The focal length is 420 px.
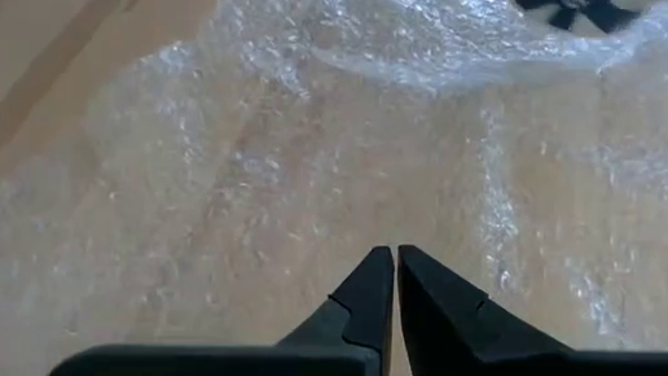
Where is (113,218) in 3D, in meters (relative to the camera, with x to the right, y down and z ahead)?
(-0.092, 0.013, 0.176)

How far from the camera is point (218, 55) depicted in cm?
22.4

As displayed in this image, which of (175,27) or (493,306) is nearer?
(493,306)

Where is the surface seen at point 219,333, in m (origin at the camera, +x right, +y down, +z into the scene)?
(-0.044, 0.056, 0.161)

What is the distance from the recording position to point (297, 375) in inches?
1.38

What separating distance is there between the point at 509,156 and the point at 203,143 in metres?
0.156

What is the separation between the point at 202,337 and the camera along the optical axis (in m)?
0.160

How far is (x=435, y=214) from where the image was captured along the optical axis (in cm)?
19.8

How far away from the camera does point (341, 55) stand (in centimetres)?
23.6

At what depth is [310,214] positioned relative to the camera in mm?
189

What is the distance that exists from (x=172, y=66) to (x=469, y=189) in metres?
0.162

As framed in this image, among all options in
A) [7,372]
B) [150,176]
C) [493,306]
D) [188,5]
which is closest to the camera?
[493,306]

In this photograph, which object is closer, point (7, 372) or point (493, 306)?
point (493, 306)

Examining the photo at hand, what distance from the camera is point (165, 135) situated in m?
0.197

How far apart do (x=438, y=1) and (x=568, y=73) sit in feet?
0.307

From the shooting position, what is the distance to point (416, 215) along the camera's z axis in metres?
0.197

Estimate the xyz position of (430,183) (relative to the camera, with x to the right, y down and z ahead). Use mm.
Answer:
(48, -2, 206)

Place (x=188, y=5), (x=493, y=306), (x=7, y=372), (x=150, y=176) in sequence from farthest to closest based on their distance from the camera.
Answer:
1. (x=188, y=5)
2. (x=150, y=176)
3. (x=7, y=372)
4. (x=493, y=306)

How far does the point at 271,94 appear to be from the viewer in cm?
21.7

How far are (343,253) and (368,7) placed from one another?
158mm

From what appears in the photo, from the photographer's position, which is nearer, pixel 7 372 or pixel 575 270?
pixel 7 372

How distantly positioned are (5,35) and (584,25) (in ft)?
0.953

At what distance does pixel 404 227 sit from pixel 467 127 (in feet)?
0.237
